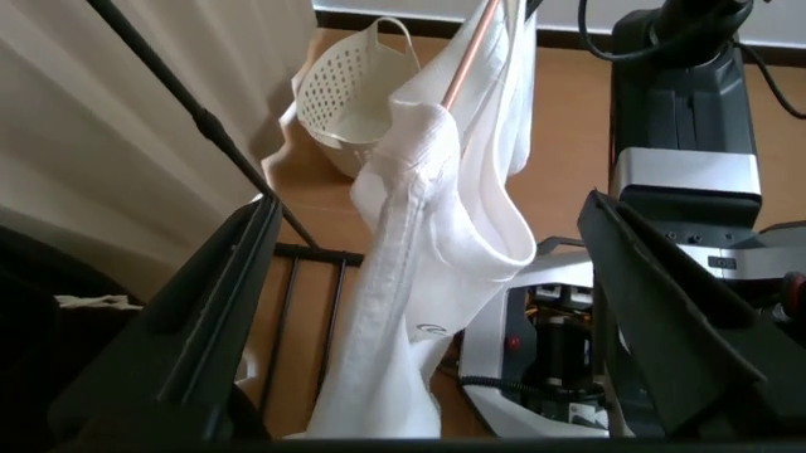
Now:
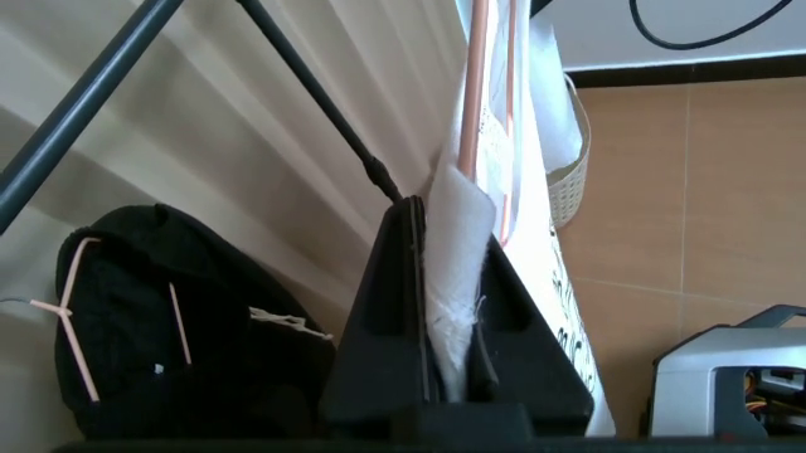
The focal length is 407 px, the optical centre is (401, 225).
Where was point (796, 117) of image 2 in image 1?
[570, 84]
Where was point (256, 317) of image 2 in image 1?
[65, 306]
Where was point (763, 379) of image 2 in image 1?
[537, 292]
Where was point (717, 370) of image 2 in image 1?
[509, 291]
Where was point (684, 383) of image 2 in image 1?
[487, 303]
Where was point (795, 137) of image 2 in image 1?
[569, 100]
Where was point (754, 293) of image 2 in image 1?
[536, 226]
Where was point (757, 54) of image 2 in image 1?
[550, 26]
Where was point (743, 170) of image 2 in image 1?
[535, 125]
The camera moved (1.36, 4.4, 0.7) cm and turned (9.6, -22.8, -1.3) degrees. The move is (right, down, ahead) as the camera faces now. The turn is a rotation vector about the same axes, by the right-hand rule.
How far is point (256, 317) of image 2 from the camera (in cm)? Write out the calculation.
Match in image 1: (65, 306)
Lens distortion: small
Without the rotation = (65, 306) rotated by (-9.6, 22.8, 1.3) degrees = (269, 352)
Shift in y = 352 − 317 = 35 px
Pixels from centre = 352 − 225 = 127 px
Depth = (focal length × move down − pixels from centre × move ahead) ÷ shift = (407 × 4.4 − 127 × 0.7) ÷ 35 = (1790.8 − 88.9) ÷ 35 = 1701.9 ÷ 35 = 48.6 cm
